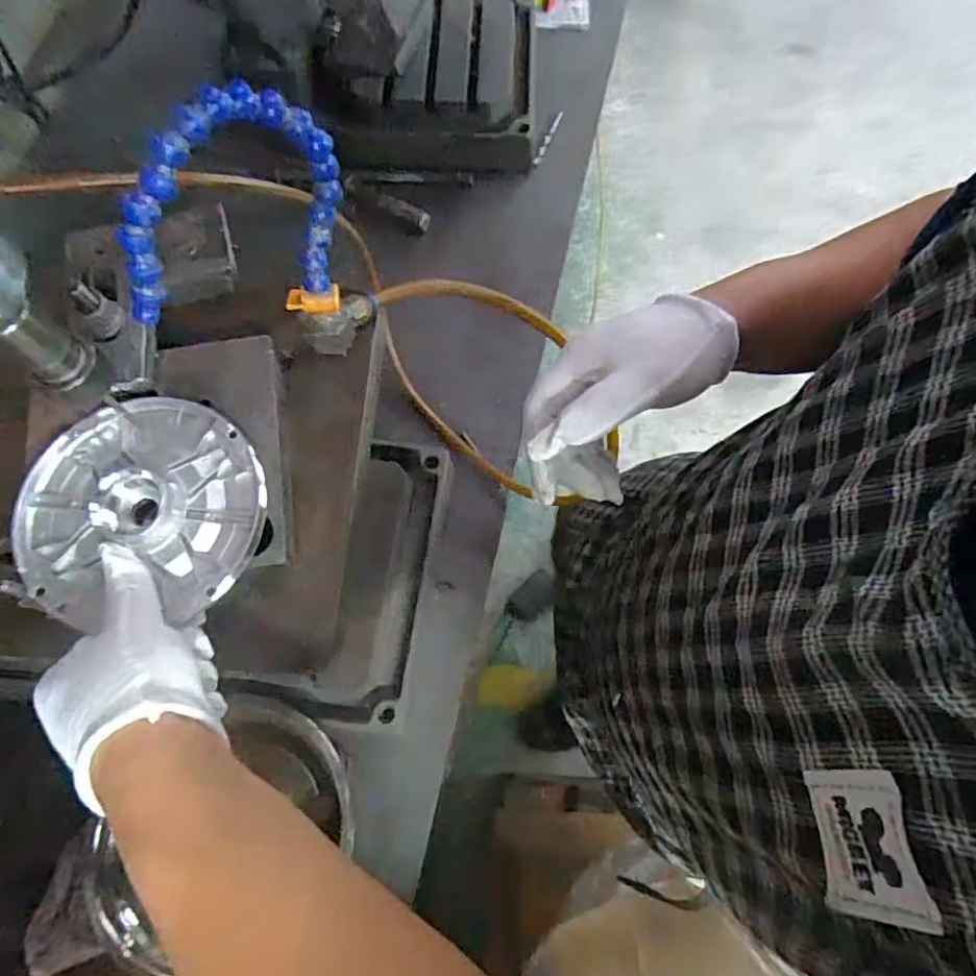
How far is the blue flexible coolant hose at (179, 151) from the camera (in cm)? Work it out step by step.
Opposite edges: (306, 111), (139, 323)
True span ≈ 14.0 cm
Span in the image = √((306 − 139)² + (323 − 111)²) = 270 px
Focal length ≈ 620 px
Distance = focal length × true span ÷ span in the image = 620 × 14.0 ÷ 270 = 32.1 cm
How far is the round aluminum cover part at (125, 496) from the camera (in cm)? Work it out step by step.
Opposite edges: (11, 516), (267, 515)
True span ≈ 14.6 cm
Span in the image = √((267 − 11)² + (516 − 515)²) = 256 px
Distance = focal length × true span ÷ span in the image = 620 × 14.6 ÷ 256 = 35.4 cm
